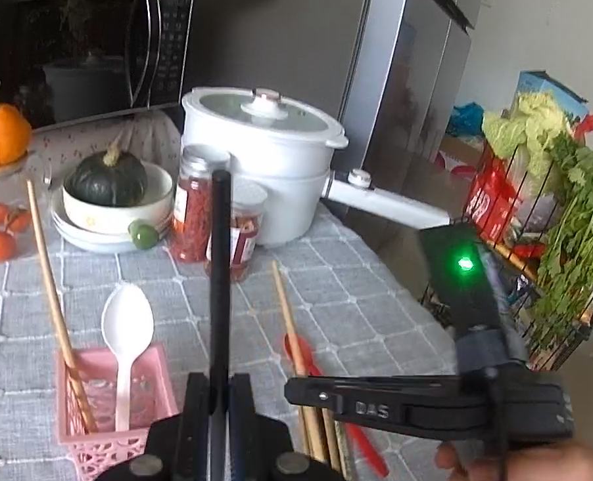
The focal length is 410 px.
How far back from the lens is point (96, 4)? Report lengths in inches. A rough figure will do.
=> About 18 in.
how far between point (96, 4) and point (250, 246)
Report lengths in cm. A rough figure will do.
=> About 43 cm.
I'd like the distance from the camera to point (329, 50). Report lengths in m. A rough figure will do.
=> About 0.71 m.
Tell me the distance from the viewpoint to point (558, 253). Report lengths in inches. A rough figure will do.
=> About 17 in.
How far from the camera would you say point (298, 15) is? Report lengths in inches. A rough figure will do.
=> About 28 in.
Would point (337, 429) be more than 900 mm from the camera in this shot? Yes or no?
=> No.
